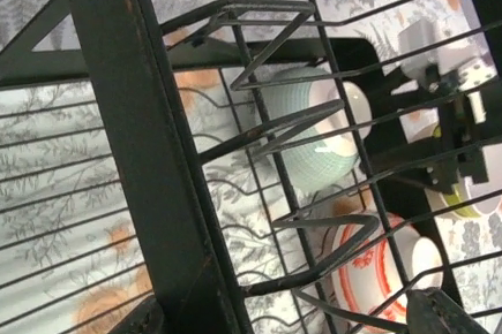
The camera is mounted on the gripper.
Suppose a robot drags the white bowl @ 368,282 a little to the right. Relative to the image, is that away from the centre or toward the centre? away from the centre
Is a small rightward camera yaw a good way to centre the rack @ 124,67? no
